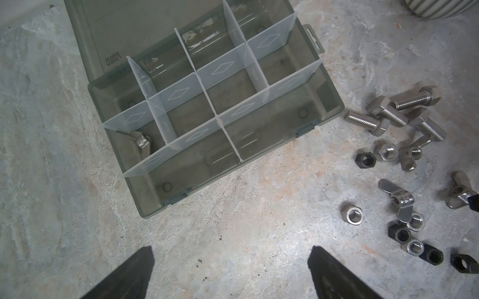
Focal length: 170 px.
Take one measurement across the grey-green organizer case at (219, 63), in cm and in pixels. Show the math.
Actual size ~ 29.8 cm
Opposite edges: (98, 112), (304, 30)
Apparent size = sqrt((304 - 98)**2 + (112 - 30)**2) = 222 px
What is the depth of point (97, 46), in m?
0.287
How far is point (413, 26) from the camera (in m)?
0.250
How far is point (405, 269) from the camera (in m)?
0.237
